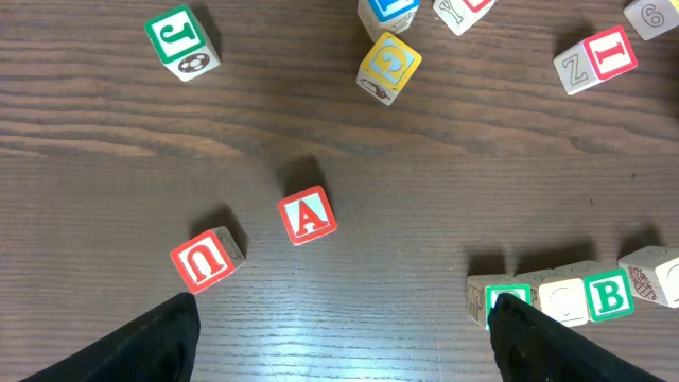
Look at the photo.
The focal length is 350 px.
- Check the distance from my fingertips to the cube seen at column 649, row 265.
(1) 0.126m
(2) 0.063m
(3) 0.250m
- (3) 0.250m
- what's the side-to-side gap from the fingers to the block seen at column 175, row 32
(1) left 0.103m
(2) right 0.103m
- (1) left 0.103m
- How much reach is still needed along the approach axis to get level with the block seen at column 175, row 32?
(1) 0.098m
(2) 0.164m
(3) 0.274m
- (2) 0.164m
